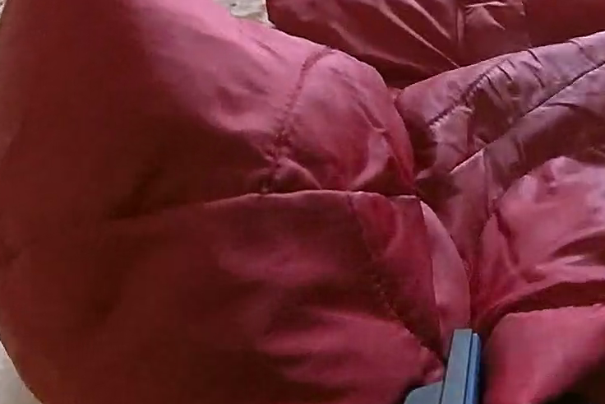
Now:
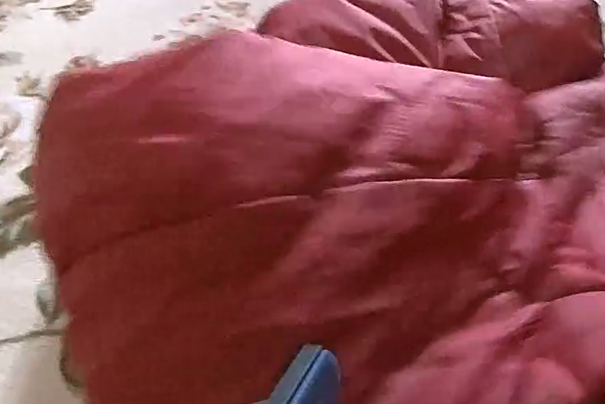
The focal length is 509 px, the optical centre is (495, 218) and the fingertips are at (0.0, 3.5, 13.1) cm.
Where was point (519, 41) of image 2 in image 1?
[544, 9]
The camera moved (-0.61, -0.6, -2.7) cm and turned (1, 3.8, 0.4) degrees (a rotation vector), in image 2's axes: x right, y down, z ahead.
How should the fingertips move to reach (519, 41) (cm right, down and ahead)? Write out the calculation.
In image 1: (544, 9)
Lens distortion: too large to triangulate
Depth by eye ≈ 34.5 cm
Right of the camera ≈ 1.7 cm
Down from the camera ≈ -12.5 cm
Offset = (right, down, depth) - fingertips = (1.7, -12.5, 34.5) - (0.0, 3.5, 13.1) = (1.7, -16.0, 21.4) cm
Would the fingertips close on that exact spot? no
